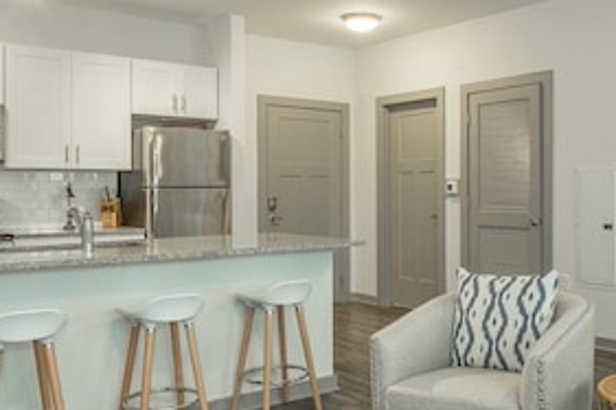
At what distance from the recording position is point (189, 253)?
3.51 meters

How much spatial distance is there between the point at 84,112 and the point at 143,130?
44cm

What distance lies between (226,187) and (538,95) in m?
2.63

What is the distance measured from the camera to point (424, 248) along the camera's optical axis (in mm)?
6606

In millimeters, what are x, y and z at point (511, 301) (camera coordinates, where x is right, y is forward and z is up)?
(835, 2764, -392)

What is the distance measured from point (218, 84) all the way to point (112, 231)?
5.16ft

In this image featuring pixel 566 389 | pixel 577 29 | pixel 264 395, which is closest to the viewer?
pixel 566 389

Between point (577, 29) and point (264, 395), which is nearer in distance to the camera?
point (264, 395)

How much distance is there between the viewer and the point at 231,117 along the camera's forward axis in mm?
6163

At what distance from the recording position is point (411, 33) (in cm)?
660

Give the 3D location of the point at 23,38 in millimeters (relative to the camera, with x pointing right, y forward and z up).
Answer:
(-2114, 5702, 1267)

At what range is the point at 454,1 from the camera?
5.40 meters

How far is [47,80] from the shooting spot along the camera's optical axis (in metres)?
5.47

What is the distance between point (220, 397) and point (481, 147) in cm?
324

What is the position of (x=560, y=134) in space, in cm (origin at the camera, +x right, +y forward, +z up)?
(196, 521, 55)

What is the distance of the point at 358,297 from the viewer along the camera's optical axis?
735 cm

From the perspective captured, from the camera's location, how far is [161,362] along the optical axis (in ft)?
12.2

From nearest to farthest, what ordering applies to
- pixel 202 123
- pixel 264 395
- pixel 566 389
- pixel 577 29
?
pixel 566 389, pixel 264 395, pixel 577 29, pixel 202 123

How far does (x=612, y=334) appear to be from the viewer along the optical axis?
4.87 m

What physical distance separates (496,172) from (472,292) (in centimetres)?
310

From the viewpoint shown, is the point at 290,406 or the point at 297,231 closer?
the point at 290,406

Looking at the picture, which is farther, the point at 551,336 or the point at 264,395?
the point at 264,395

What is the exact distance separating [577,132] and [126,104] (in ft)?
11.5
